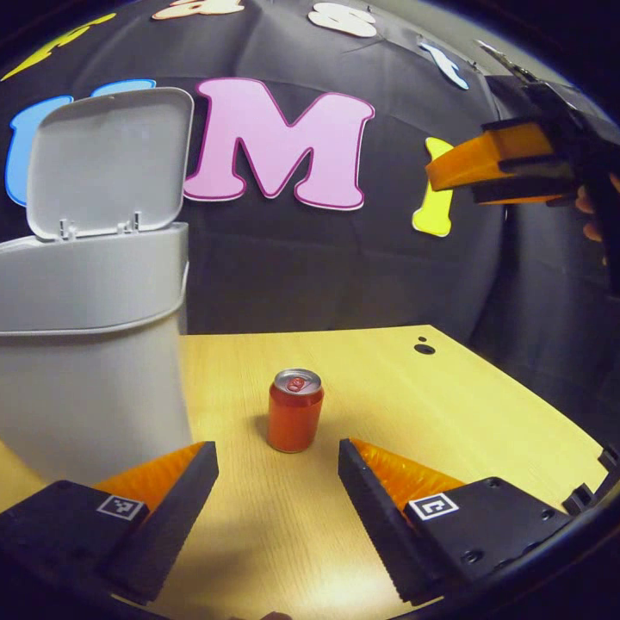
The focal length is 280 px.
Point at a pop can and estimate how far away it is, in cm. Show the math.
Location: (294, 410)
Opposite edges: (268, 409), (319, 412)
Size in the image = √((319 - 268)² + (412 - 409)²) = 51 px
True size ≈ 5.9 cm
Depth = focal length × true size / size in the image = 280 × 5.9 / 51 = 32.4 cm
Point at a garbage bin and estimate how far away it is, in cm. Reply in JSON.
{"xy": [65, 345], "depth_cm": 10.8}
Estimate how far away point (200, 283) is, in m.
0.543
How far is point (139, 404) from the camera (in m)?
0.143
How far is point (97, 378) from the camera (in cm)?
12.2
